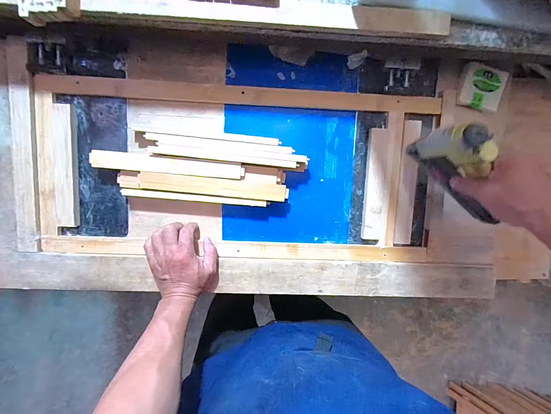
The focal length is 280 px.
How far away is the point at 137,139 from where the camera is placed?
19.16 inches

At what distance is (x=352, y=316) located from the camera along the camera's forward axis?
133.9 centimetres

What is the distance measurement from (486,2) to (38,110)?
0.700 metres

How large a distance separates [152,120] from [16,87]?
21.3cm

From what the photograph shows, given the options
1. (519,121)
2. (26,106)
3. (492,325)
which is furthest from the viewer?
(492,325)

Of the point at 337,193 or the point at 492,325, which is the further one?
the point at 492,325

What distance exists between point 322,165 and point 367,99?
14.1 cm

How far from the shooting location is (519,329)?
140.0 centimetres

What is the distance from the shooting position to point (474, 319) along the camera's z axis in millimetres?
1393

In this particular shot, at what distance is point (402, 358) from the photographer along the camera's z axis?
1.379 m

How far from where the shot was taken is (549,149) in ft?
1.843

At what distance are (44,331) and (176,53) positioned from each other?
150.0 cm

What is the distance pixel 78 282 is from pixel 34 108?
303 mm

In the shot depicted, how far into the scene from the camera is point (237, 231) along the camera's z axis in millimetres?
509

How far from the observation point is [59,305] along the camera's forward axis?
4.260 feet

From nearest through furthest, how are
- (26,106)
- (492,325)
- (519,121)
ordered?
(26,106), (519,121), (492,325)

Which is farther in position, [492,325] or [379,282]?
[492,325]

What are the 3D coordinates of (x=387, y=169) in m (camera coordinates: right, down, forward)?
(0.203, -0.067, 0.498)

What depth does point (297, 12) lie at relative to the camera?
37.4 cm

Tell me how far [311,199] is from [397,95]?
0.779 feet

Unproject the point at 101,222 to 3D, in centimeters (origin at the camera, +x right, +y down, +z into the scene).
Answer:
(-31.3, 2.9, 49.7)

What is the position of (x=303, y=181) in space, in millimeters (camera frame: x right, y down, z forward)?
(51, -47, 506)
